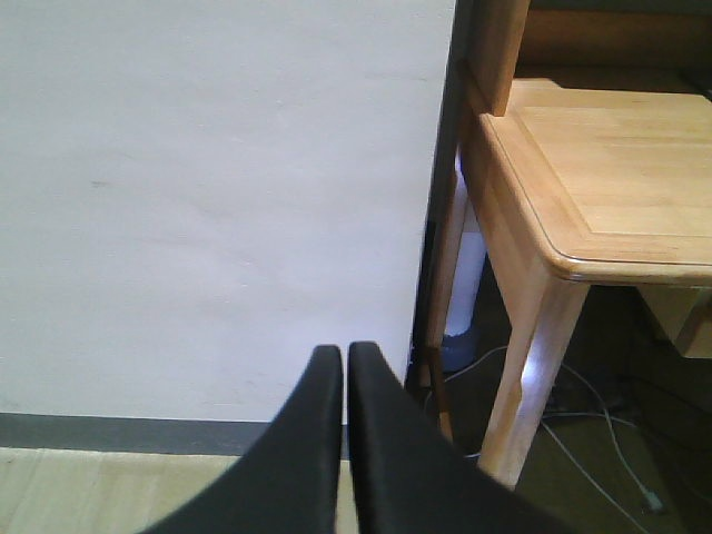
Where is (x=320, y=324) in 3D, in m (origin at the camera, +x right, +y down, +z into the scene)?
(-0.038, 0.135, 0.914)

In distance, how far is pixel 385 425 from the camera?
0.274 feet

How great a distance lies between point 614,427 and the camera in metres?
1.227

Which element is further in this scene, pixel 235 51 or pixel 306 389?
pixel 235 51

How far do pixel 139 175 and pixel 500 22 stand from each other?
505 mm

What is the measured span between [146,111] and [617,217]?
555 millimetres

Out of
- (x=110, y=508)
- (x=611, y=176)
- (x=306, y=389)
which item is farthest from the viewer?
(x=110, y=508)

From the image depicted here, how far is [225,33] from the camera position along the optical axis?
64.2 centimetres

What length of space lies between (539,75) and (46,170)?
71.7 cm

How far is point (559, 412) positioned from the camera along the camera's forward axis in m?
1.255

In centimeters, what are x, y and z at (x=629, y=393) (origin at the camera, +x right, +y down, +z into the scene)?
(67.0, 35.3, 130.3)

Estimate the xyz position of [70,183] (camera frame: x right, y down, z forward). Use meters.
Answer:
(-0.376, -0.083, 0.763)

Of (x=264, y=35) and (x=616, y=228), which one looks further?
(x=264, y=35)

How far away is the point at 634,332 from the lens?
146.5cm

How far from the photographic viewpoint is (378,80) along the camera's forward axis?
0.672m

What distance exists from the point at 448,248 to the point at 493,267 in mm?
385

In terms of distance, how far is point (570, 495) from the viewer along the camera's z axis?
1.091 meters

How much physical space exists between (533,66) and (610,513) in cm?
84.6

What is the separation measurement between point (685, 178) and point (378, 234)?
384 millimetres

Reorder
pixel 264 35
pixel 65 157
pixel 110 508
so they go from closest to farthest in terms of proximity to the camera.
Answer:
pixel 264 35 < pixel 65 157 < pixel 110 508

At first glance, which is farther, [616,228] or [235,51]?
[235,51]

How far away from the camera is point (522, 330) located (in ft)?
1.856

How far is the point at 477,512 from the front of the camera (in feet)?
0.200
